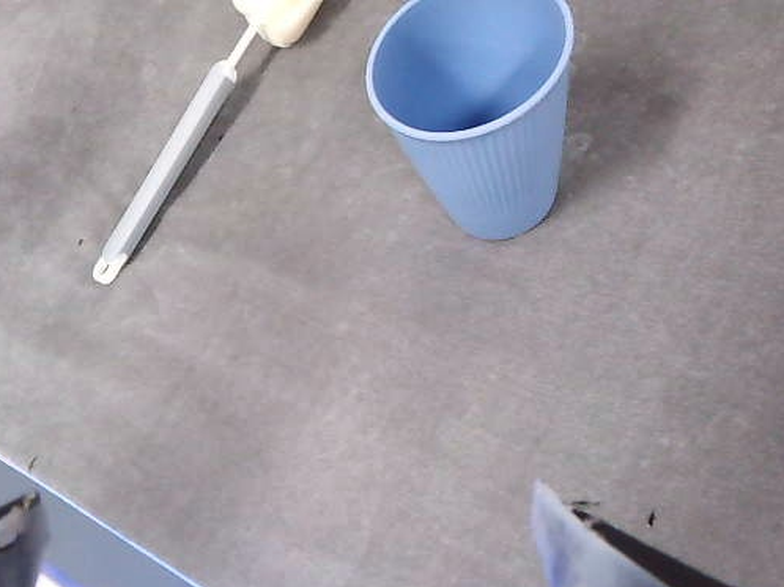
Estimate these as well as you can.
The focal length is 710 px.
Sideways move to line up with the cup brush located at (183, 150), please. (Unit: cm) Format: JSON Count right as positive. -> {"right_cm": -7.5}
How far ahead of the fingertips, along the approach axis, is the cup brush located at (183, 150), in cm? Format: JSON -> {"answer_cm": 38.3}
